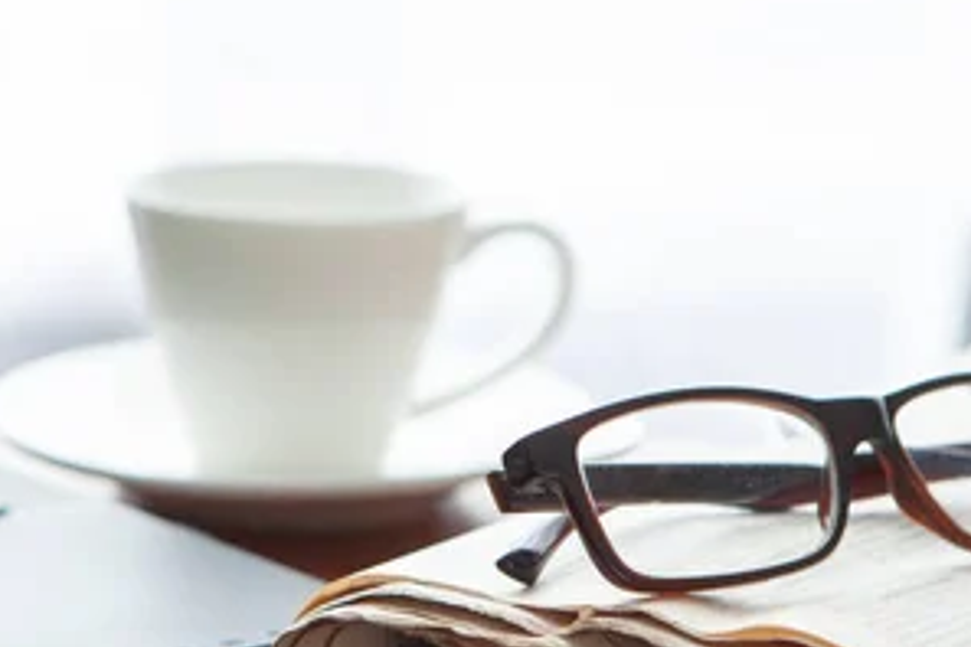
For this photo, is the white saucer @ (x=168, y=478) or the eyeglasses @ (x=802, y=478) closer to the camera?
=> eyeglasses
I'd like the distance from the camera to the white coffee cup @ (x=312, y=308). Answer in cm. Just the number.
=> 87.1
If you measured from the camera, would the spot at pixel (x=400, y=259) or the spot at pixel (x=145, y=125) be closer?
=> spot at pixel (x=400, y=259)
